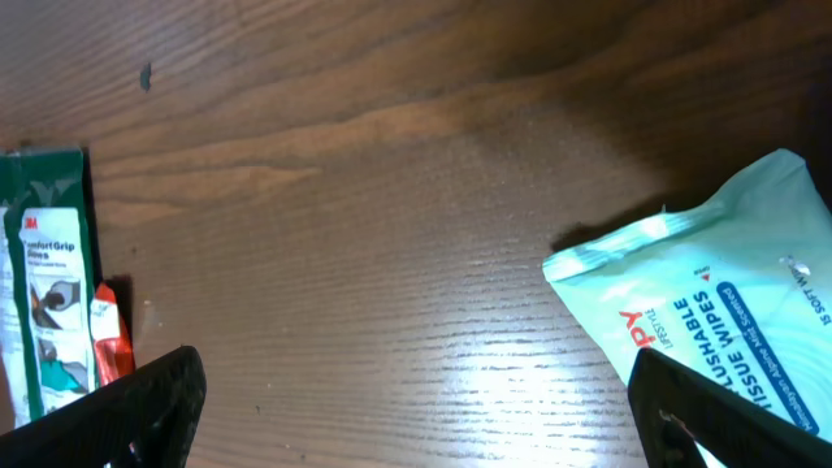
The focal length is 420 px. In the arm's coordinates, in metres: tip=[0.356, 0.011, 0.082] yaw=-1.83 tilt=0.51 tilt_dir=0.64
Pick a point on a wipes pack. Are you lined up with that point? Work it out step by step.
Wipes pack: at (700, 285)
Going straight down, the gripper lands at: (502, 290)
Offset right in the picture ≈ 0.068 m
Offset up in the picture ≈ 0.014 m
Picture right, in the arm's axes = (cos(yaw), sin(yaw)) = (cos(-1.83), sin(-1.83)) = (-0.256, -0.967)
Picture up, in the arm's axes = (-sin(yaw), cos(yaw)) = (0.967, -0.256)
Move = offset right · picture right + offset up · picture up = 0.068 · (-0.256, -0.967) + 0.014 · (0.967, -0.256) = (-0.004, -0.069) m
Goal = tip + move = (0.356, 0.011) + (-0.004, -0.069) = (0.352, -0.058) m
Length of the move = √((-0.004)² + (-0.069)²) = 0.069 m
Lined up (within 0.02 m)? 0.069 ≥ 0.02, so no
